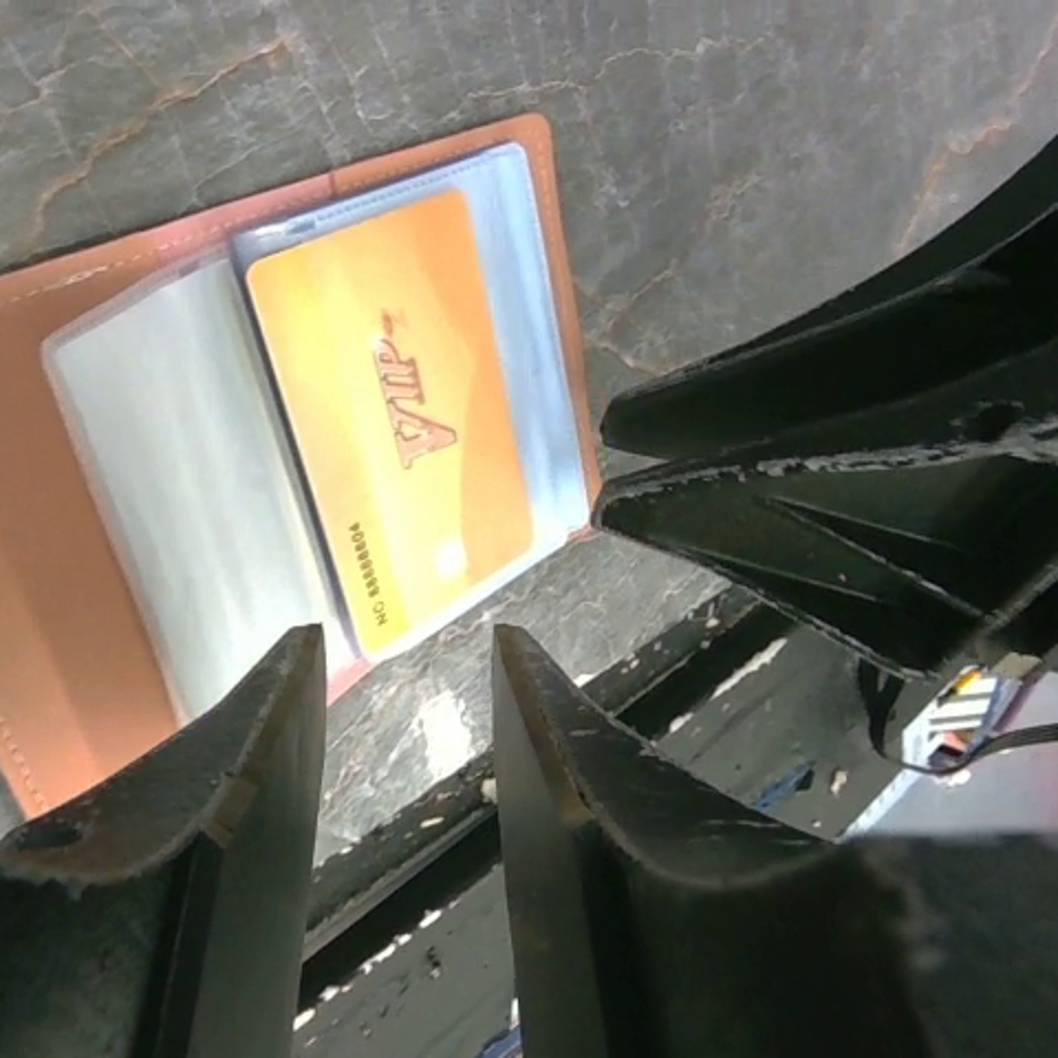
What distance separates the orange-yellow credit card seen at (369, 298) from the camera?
About 18.9 cm from the camera.
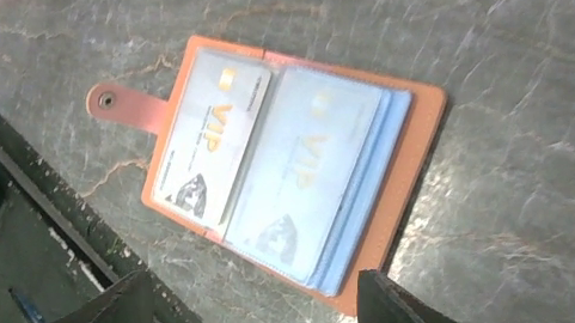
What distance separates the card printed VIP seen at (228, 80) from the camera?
About 27.7 cm from the camera.
